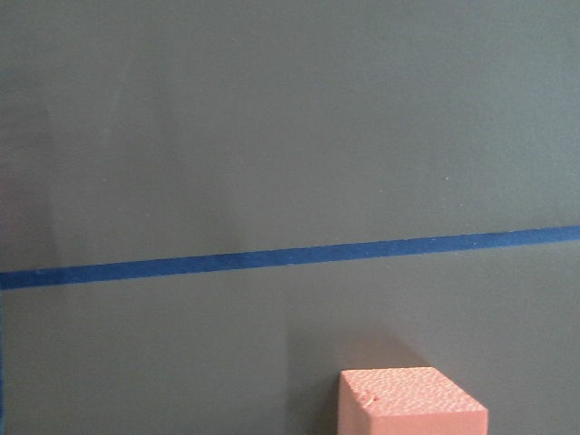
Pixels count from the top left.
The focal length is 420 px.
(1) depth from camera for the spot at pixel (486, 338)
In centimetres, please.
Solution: ~27 centimetres
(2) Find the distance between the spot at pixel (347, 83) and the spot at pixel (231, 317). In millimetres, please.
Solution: ~159 millimetres
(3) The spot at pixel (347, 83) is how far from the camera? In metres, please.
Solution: ~0.26 metres
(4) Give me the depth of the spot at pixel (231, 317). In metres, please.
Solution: ~0.25 metres
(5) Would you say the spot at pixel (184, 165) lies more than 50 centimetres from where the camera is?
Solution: no
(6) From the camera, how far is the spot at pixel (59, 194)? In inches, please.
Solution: ~9 inches
